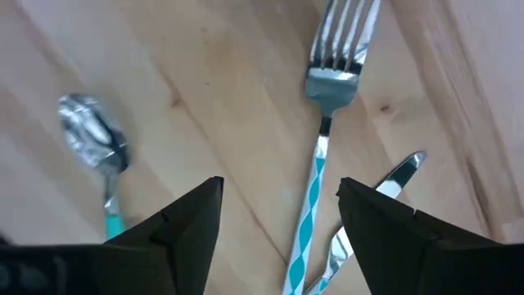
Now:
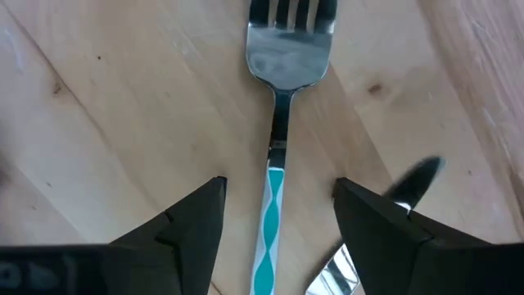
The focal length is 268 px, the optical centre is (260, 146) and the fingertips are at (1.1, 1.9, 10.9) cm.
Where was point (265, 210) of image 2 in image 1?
[309, 183]
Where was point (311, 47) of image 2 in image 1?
[347, 82]
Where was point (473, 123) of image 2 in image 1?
[446, 131]
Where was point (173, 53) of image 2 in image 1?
[257, 81]
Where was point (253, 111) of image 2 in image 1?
[307, 121]
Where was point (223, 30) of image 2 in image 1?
[291, 70]
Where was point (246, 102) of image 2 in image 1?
[302, 114]
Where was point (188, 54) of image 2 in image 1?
[267, 82]
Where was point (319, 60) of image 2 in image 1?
[351, 91]
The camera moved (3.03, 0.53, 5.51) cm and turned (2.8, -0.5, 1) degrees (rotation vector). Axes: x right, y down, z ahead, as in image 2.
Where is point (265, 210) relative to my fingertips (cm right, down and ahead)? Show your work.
Same point in image 1: (309, 183)
Lens distortion: small
Without the rotation = (309, 183) rotated by (-2.8, 0.5, -1) degrees = (313, 196)
Disparity in x = 313 - 265 = 48 px
Pixels from centre = 313 - 260 = 53 px
Depth = (focal length * move right - pixels from centre * move ahead) / disparity = (268 * 3.03 - 53 * 5.51) / 48 = (812.04 - 292.03) / 48 = 520.01 / 48 = 10.8 cm
Right of the camera = (x - centre x) * depth / focal length = (265 - 260) * 10.8 / 268 = 0.2 cm
Down from the camera = (y - centre y) * depth / focal length = (210 - 146) * 10.8 / 268 = 2.6 cm
Offset = (right, down, depth) - fingertips = (0.2, 2.6, 10.8) - (1.1, 1.9, 10.9) = (-0.9, 0.7, -0.1) cm
Between the fingers? yes
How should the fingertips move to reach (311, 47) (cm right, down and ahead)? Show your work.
Same point in image 1: (347, 82)
Lens distortion: small
Without the rotation = (347, 82) rotated by (-2.8, 0.5, -1) degrees = (348, 94)
Disparity in y = 94 - 47 = 47 px
Pixels from centre = 94 - 146 = -52 px
Depth = (focal length * move down - pixels from centre * move ahead) / disparity = (268 * 0.53 - (-52) * 5.51) / 47 = (142.04 - (-286.52)) / 47 = 428.56 / 47 = 9.1 cm
Right of the camera = (x - centre x) * depth / focal length = (311 - 260) * 9.1 / 268 = 1.7 cm
Down from the camera = (y - centre y) * depth / focal length = (47 - 146) * 9.1 / 268 = -3.4 cm
Offset = (right, down, depth) - fingertips = (1.7, -3.4, 9.1) - (1.1, 1.9, 10.9) = (0.6, -5.3, -1.8) cm
Between the fingers? no
